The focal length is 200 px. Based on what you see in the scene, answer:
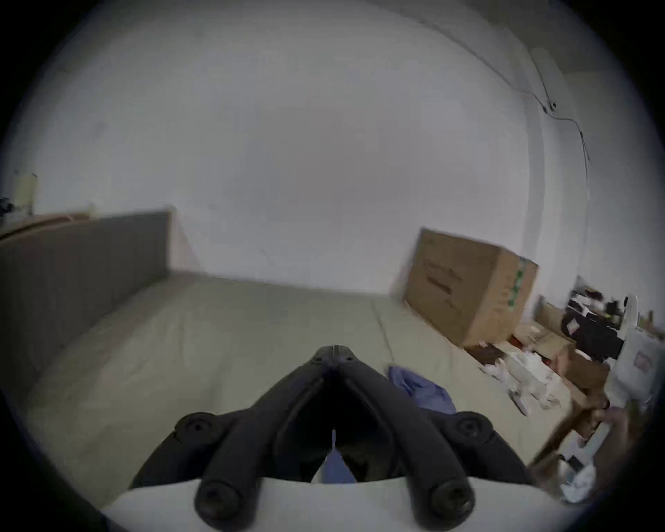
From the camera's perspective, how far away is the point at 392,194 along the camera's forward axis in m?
1.09

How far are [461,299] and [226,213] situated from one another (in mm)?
1278

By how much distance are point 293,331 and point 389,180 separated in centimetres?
96.6

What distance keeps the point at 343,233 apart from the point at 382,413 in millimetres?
1077

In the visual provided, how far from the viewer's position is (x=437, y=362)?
0.62 m

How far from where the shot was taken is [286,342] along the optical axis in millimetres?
606

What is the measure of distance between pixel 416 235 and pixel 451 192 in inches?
16.49

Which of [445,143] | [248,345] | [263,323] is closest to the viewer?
[248,345]

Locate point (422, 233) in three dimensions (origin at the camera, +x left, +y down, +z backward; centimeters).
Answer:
(-58.4, -21.7, -119.7)

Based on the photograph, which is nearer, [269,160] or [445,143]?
[269,160]

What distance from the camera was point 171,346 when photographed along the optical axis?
41.9cm

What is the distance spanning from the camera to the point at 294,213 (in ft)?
3.35

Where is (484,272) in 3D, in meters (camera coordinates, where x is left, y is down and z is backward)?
(-0.661, 0.025, -0.696)

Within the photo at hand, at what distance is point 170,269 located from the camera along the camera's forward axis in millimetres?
911

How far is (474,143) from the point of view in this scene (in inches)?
41.36

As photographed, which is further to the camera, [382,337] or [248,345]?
[382,337]

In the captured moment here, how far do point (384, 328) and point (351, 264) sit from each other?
0.46m

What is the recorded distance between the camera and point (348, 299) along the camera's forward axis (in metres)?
1.07

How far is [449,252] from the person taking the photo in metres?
0.94

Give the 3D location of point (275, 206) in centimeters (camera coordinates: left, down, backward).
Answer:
(30.6, -32.5, -99.2)

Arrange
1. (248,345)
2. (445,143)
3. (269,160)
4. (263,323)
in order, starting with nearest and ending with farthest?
(248,345), (263,323), (269,160), (445,143)

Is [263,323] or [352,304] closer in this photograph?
[263,323]

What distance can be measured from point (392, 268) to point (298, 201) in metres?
0.71
